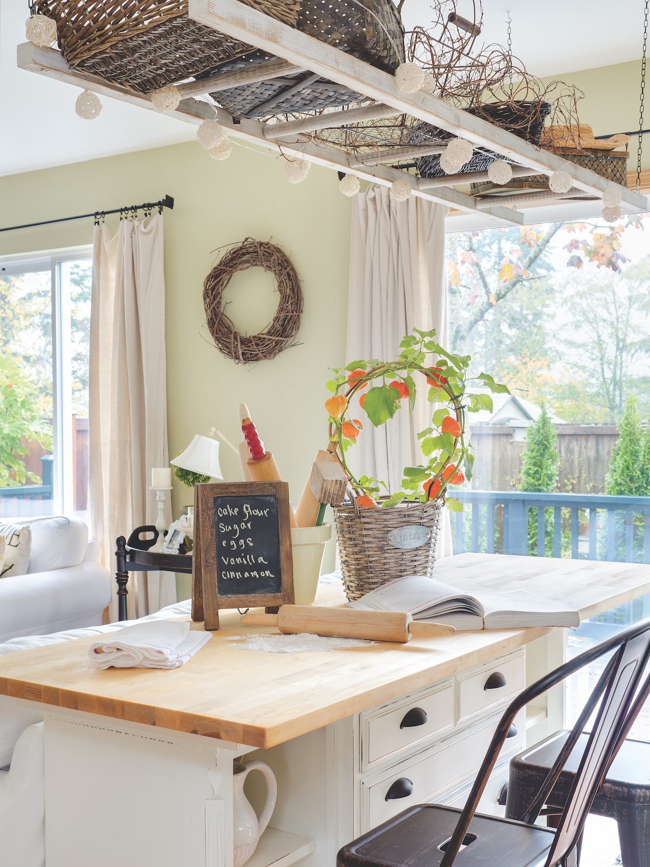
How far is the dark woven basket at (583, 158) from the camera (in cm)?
208.0
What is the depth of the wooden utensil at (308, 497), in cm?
179.5
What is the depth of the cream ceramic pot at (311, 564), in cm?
176.4
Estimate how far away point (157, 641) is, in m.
1.38
